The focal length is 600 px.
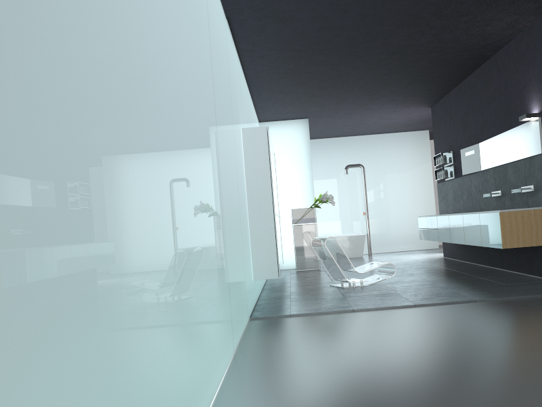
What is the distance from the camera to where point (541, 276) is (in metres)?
9.08

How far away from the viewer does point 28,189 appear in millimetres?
1427

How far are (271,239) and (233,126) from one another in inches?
77.3

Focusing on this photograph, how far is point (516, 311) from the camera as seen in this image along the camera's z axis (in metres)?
6.47

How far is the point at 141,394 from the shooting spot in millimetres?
2242

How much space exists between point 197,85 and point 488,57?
7.72m

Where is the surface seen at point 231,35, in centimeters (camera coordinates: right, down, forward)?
(-54, -229, 824)

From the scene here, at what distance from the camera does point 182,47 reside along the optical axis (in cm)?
391

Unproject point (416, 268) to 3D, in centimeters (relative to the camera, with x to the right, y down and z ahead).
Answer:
(305, 136, 1247)

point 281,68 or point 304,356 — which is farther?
point 281,68

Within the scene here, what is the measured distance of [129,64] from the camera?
8.16ft

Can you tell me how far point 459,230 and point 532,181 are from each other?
1920 millimetres

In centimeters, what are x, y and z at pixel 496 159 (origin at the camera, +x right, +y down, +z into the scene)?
(401, -78, 1058)

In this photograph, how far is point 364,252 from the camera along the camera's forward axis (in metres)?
18.9

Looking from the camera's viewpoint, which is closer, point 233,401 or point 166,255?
point 166,255

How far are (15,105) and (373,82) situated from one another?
11009mm

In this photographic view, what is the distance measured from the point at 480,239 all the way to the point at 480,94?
318 centimetres

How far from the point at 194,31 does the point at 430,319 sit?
12.8ft

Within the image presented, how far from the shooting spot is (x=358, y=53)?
967cm

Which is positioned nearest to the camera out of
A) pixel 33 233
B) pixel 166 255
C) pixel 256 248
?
pixel 33 233

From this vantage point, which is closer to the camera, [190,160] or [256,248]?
[190,160]

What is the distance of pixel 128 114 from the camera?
7.87ft

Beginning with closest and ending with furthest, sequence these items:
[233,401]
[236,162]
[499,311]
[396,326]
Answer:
[233,401]
[396,326]
[499,311]
[236,162]
